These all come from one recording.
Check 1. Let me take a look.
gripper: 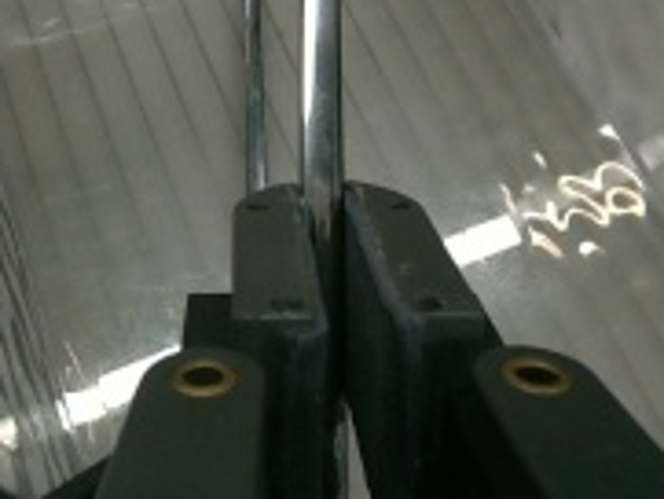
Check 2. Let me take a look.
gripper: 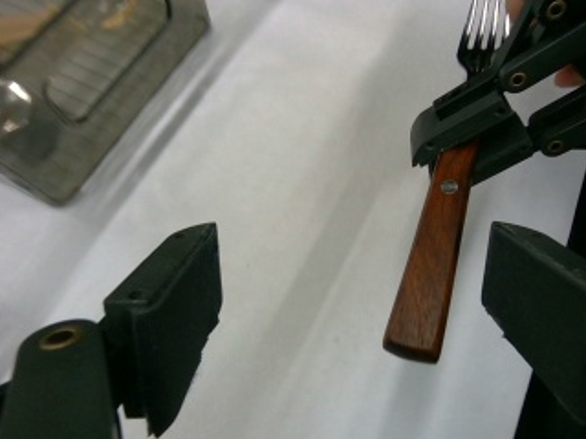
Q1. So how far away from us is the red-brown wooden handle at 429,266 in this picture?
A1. 0.122 meters

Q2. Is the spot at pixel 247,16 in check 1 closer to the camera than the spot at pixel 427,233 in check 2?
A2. No

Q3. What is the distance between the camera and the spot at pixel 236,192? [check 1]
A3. 0.193 meters

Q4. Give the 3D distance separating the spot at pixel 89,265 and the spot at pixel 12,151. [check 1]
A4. 0.037 meters

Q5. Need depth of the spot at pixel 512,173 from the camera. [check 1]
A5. 0.202 meters

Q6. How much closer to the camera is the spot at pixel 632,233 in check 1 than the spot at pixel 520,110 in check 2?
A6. 0.032 meters

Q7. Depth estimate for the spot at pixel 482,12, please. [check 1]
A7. 0.216 meters

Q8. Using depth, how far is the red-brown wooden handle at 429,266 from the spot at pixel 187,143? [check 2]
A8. 0.159 meters

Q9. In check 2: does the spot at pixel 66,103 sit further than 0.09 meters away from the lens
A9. Yes

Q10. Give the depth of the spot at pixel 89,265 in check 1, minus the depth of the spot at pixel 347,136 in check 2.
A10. -0.046 meters

